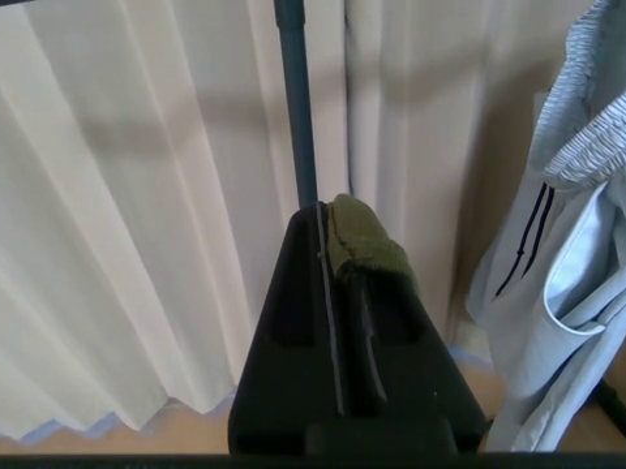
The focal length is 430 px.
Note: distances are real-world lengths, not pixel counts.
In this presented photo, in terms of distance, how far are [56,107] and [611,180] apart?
23.59 inches

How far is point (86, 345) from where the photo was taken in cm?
86.6

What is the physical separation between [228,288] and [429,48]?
1.828ft

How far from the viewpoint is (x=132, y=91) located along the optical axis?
0.550 m

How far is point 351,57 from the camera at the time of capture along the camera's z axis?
543 mm

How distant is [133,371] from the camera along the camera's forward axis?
1001mm

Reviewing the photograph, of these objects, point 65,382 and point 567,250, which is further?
point 65,382

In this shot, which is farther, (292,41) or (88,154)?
(88,154)

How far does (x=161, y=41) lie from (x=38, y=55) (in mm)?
145

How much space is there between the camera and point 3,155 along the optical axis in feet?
1.872

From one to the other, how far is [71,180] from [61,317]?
1.084ft

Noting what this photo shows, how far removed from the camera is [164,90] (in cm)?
55.0

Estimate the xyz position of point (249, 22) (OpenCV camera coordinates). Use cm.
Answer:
(-8.2, -27.2, 53.8)

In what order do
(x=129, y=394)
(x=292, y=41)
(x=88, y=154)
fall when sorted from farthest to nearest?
(x=129, y=394) > (x=88, y=154) > (x=292, y=41)

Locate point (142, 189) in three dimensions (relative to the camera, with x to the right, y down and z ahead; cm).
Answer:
(-26.6, -7.0, 64.8)

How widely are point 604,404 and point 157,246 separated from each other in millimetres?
1163

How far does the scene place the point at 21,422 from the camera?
1101 mm

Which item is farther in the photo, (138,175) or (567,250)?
(138,175)

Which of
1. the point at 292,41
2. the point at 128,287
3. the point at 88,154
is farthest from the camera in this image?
the point at 128,287

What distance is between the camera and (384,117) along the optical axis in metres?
0.615

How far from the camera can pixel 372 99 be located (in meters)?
0.574

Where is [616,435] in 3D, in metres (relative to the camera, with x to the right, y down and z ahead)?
(0.742, 0.495, 1.053)

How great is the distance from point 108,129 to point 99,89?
58 millimetres
